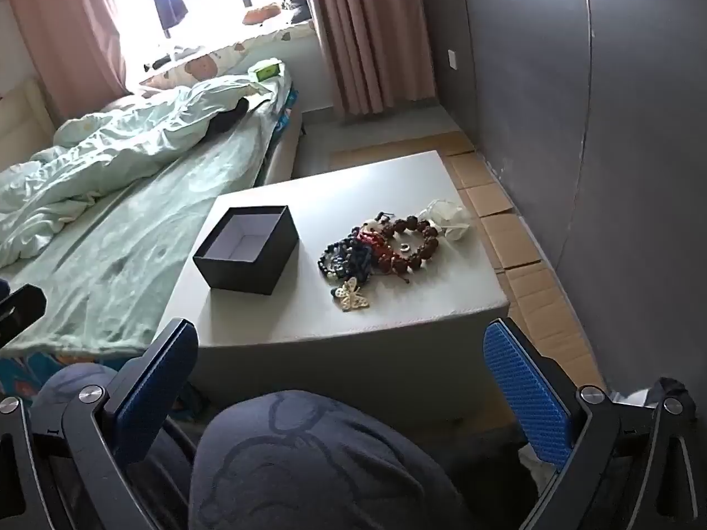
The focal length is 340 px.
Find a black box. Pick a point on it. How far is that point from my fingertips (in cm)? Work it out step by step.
Where the fingertips would meet: pixel (342, 318), depth ≈ 12.9 cm
Black box: pixel (255, 263), depth ≈ 39.2 cm
Ahead = object depth − fingertip depth = 39.2 − 12.9 = 26.3 cm
Right of the fingertips ≈ -9.9 cm
Down from the fingertips ≈ 1.0 cm
Distance = √(ahead² + right² + down²) = √(26.3² + (-9.9)² + 1.0²) = 28.1 cm
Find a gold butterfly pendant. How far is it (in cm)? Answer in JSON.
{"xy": [348, 293], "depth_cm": 38.5}
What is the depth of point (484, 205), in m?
1.116
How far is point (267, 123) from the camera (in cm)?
116.7
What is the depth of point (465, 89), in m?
1.347
